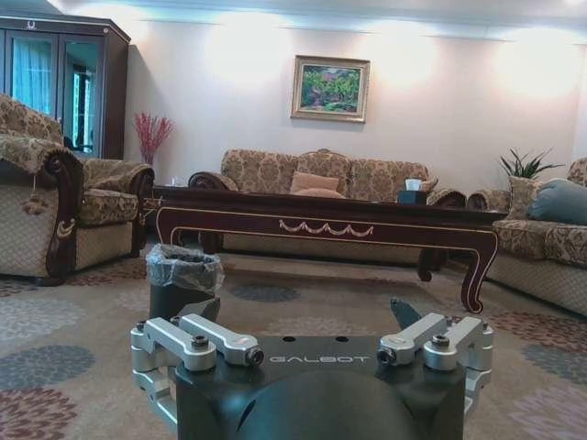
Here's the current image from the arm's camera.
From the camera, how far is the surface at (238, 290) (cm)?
188.1

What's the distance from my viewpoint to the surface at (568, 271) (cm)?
179.5

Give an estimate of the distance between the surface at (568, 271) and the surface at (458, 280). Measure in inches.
31.5

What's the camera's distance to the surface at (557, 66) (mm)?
3725

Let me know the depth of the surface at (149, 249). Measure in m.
2.842

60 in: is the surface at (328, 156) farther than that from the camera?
yep

